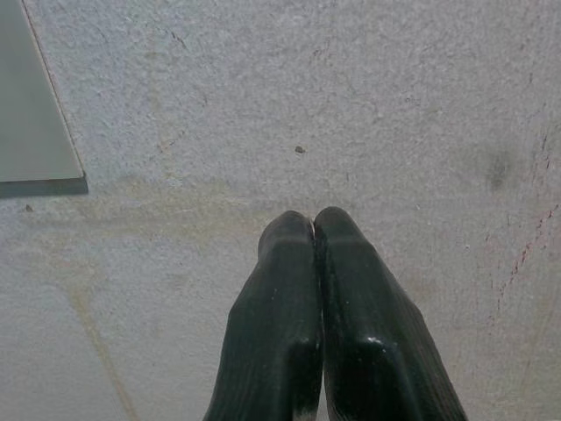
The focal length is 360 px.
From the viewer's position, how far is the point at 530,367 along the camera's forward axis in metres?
0.178

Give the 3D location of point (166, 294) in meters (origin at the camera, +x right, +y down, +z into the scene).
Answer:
(-0.060, 0.047, 0.184)

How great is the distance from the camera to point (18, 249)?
18.1cm

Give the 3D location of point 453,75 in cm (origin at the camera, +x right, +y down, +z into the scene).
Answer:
(5.9, -4.4, 12.1)

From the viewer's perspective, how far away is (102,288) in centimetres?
18.7

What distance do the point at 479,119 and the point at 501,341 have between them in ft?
0.373

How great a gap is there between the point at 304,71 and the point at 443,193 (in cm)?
7.2

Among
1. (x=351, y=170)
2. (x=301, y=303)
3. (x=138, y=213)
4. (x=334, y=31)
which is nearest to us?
(x=301, y=303)

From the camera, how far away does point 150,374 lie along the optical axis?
0.217 metres

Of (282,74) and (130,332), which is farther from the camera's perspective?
(130,332)

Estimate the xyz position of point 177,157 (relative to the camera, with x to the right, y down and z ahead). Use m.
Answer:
(-0.043, -0.019, 0.146)

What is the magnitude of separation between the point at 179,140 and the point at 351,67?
72mm

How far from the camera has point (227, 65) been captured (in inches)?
4.99

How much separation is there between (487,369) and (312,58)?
17.7 centimetres

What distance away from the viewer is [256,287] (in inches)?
2.60

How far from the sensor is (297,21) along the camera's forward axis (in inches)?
4.64

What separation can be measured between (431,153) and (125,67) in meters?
0.118

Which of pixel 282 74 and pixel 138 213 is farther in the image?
pixel 138 213

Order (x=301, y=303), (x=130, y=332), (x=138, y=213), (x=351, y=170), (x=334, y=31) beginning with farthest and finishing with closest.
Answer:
(x=130, y=332), (x=138, y=213), (x=351, y=170), (x=334, y=31), (x=301, y=303)

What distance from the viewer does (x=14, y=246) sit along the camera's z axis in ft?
0.593

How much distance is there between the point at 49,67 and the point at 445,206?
16.2 cm

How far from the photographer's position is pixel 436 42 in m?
0.117

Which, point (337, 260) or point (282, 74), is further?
point (282, 74)
